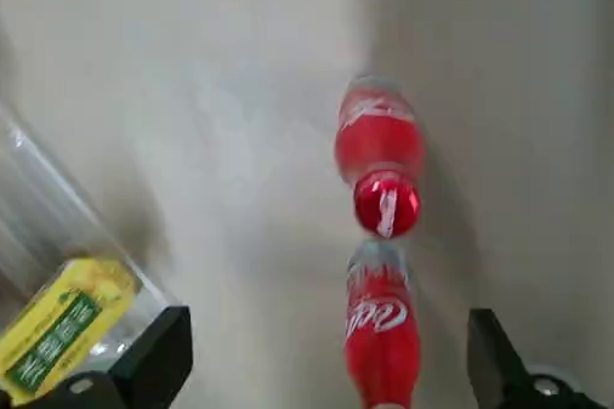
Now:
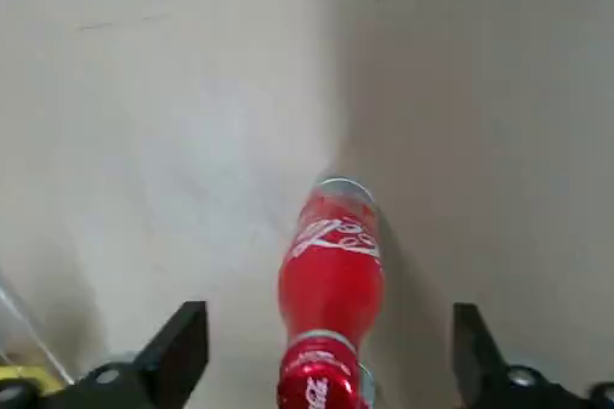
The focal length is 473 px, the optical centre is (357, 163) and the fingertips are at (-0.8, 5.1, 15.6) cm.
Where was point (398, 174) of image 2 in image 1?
[425, 72]
